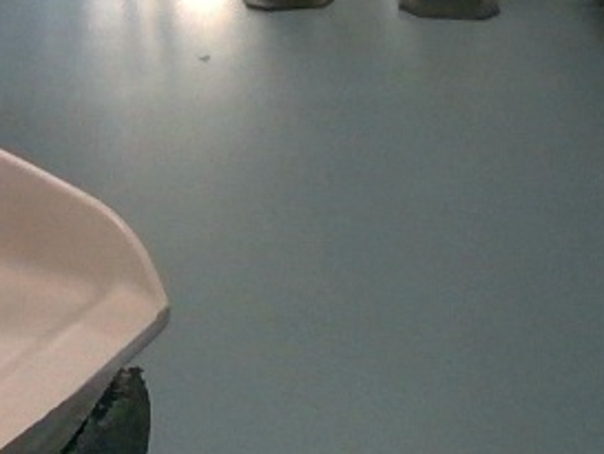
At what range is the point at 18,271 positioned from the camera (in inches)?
12.42

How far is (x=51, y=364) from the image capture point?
276 mm

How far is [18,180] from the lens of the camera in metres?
0.311

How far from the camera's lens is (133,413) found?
15.5cm

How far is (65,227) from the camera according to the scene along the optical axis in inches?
12.13

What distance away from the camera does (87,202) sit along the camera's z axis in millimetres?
305

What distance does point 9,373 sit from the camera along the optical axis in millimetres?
280

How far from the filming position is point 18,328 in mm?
298
